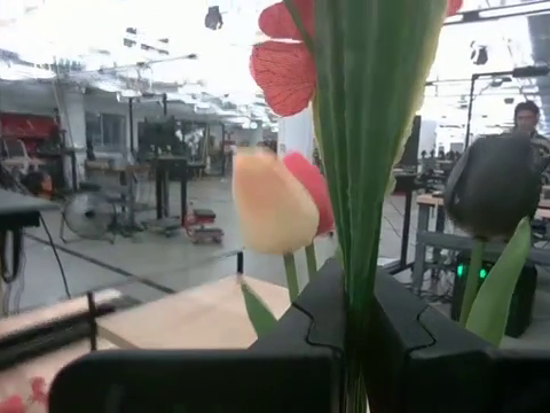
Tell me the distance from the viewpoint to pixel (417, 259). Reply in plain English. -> Pixel (417, 259) sits about 3.0 m away.
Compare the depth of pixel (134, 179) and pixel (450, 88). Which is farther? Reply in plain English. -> The farther one is pixel (134, 179).
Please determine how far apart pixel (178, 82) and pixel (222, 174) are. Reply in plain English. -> That's roughly 1.3 m.
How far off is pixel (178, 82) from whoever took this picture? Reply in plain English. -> Approximately 4.9 m.
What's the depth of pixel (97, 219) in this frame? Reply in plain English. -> 4.5 m or so.
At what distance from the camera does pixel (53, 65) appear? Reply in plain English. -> That's 4.8 m.
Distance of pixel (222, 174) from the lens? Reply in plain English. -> 5.1 m, roughly.
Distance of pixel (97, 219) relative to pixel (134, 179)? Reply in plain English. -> That's roughly 0.7 m.
